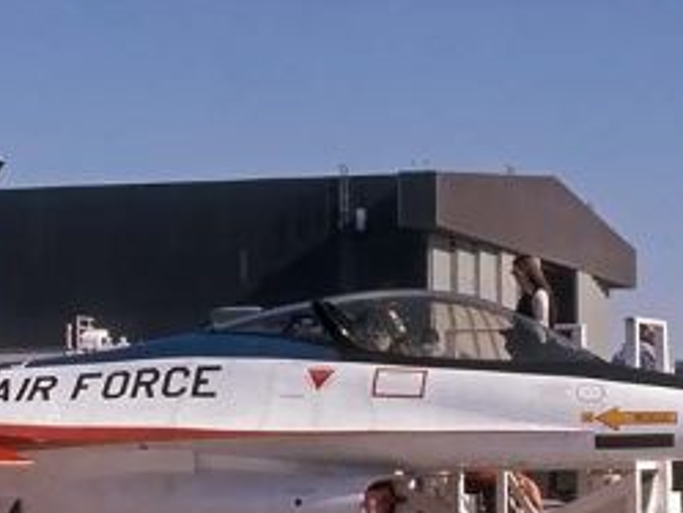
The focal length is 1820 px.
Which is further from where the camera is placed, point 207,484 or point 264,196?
point 264,196

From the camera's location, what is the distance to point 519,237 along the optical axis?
2244 inches

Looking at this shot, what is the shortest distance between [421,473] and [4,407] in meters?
3.39

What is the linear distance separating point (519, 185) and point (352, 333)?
4280 cm

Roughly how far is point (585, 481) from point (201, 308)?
40.3 m

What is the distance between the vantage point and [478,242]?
5602 cm

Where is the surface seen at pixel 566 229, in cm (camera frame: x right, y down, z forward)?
(736, -87, 6138)

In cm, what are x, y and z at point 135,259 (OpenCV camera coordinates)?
(-652, 7, 5776)

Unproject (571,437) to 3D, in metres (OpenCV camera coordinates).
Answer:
(1.72, 1.36, 13.84)

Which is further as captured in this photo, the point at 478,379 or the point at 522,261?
the point at 522,261

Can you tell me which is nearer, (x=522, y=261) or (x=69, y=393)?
(x=69, y=393)

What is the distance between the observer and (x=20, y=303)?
58.9 metres

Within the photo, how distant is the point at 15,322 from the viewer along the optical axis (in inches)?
2318

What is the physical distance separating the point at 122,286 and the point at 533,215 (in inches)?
517

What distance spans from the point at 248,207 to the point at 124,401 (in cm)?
4208

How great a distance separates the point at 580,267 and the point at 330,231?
37.5 feet

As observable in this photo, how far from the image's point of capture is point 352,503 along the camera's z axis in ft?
45.1

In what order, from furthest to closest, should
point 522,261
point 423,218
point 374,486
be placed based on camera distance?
point 423,218, point 522,261, point 374,486

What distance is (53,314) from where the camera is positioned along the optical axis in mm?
58479

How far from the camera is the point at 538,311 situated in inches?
681

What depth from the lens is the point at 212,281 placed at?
2228 inches

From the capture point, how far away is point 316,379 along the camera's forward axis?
1408cm

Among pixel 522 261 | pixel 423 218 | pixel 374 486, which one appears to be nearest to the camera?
pixel 374 486
